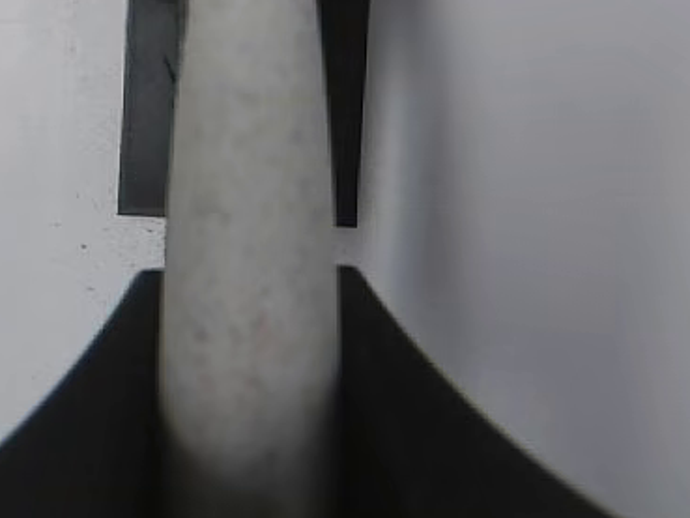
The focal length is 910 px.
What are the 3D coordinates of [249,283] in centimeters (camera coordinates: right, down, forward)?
(-0.9, 0.2, 8.7)

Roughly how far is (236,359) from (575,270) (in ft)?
0.804

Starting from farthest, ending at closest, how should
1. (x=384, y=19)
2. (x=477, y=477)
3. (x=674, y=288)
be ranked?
(x=674, y=288) → (x=384, y=19) → (x=477, y=477)

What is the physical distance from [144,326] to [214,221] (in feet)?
0.059

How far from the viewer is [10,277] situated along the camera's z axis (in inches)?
11.92

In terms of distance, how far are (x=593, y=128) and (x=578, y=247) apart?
40 mm

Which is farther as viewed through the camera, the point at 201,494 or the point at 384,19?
the point at 384,19

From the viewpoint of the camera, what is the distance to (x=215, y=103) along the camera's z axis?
0.092m

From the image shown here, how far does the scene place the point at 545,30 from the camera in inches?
11.81

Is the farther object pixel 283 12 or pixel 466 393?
pixel 466 393

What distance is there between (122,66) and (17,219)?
0.205ft

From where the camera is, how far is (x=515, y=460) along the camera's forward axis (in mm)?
81

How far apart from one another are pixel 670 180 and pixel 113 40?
0.618 ft

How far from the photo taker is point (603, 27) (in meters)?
0.301

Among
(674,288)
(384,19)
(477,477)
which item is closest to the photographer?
(477,477)

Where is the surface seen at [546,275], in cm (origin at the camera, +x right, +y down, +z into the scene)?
(6.6, 0.5, 31.5)

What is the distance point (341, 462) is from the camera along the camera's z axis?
0.316ft

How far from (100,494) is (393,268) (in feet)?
0.794

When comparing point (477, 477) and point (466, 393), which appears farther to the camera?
point (466, 393)

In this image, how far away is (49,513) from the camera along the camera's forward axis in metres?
0.070

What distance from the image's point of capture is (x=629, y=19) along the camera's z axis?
0.301 m

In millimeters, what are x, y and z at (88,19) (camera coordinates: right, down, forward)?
(-84, -78, 289)

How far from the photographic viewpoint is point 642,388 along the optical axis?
0.324 m
